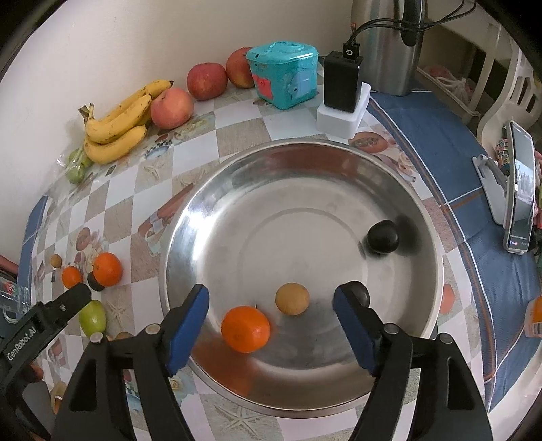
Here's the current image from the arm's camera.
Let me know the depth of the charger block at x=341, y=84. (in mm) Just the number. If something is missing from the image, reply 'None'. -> 167
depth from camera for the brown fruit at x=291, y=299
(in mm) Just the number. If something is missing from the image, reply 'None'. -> 145
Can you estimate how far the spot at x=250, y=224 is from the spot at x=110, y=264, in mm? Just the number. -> 166
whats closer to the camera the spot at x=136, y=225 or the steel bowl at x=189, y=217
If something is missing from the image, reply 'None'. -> steel bowl at x=189, y=217
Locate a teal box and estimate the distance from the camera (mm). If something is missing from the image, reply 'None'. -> x=283, y=73, 200 mm
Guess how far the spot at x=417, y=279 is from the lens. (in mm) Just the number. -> 137
